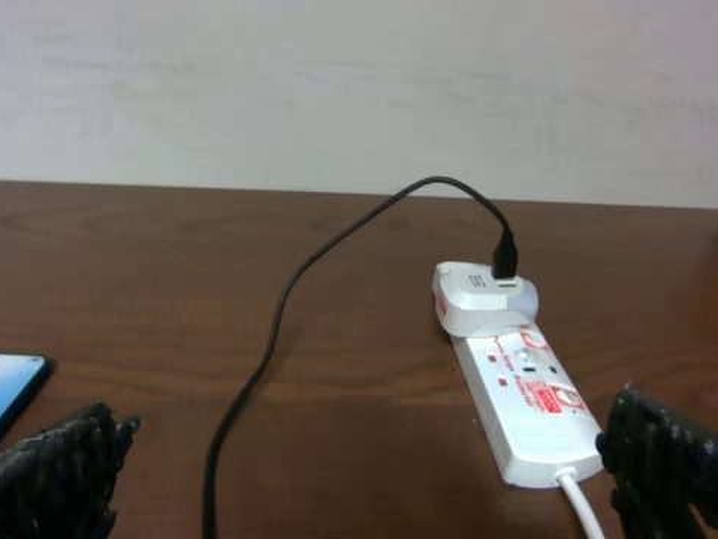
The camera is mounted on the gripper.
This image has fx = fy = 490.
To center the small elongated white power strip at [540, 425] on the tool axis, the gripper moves 4.4in to the right and 5.1in down.
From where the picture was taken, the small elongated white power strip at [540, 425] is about 11.1in away.
